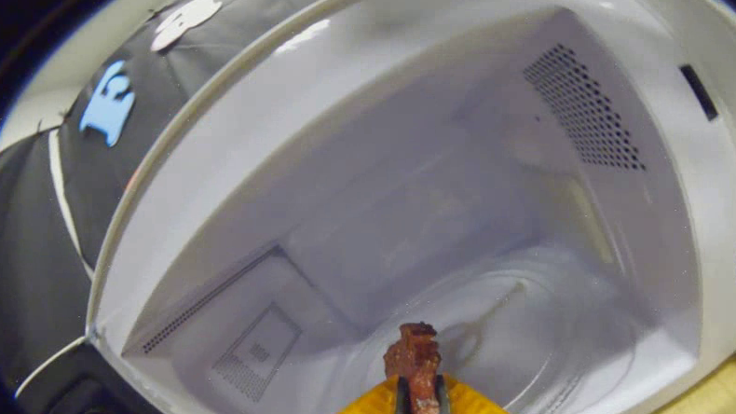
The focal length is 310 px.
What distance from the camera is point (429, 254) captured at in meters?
0.35

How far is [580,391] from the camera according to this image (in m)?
0.10

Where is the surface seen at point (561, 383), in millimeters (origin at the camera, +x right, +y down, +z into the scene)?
(115, 116, 121)

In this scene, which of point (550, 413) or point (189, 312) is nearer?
point (550, 413)

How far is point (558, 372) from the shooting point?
0.13 m

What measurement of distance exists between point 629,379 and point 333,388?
279mm

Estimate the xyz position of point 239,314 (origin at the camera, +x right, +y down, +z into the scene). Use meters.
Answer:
(-0.140, 0.120, 0.277)

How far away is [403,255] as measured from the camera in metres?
0.36

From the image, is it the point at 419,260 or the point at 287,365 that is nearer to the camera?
the point at 287,365

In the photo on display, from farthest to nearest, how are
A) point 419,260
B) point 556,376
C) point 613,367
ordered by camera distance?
point 419,260, point 556,376, point 613,367

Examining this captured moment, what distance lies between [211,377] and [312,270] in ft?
0.72

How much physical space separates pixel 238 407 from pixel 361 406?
17.0 centimetres

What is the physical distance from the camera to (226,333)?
24.4 centimetres

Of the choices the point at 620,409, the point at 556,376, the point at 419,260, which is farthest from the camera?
the point at 419,260

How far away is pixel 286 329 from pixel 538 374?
0.946ft

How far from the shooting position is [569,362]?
0.13 meters

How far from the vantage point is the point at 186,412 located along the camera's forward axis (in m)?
0.14

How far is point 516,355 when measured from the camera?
167 millimetres

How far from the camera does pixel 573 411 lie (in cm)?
9.5

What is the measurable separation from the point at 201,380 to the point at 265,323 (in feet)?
0.43

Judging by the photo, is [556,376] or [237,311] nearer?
[556,376]

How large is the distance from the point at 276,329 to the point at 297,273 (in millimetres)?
99

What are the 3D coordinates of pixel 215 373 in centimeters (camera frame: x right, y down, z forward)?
(-14.0, 15.1, 19.7)
